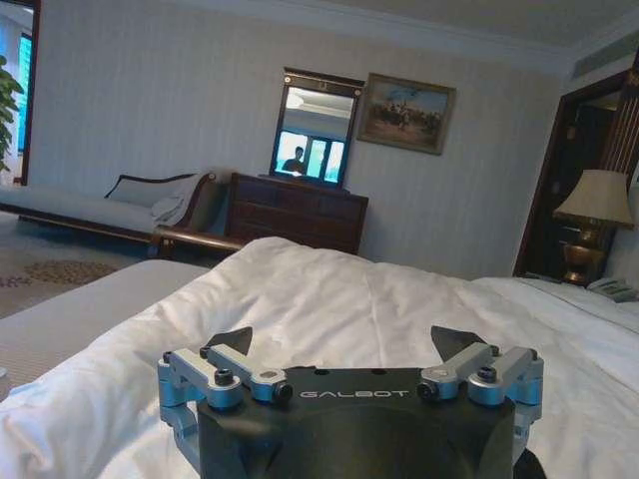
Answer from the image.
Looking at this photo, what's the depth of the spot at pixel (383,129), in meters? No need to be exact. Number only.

3.66

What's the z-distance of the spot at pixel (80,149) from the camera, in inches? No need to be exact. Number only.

149

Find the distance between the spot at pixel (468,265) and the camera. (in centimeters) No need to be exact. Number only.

381

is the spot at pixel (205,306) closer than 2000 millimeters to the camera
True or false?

True.

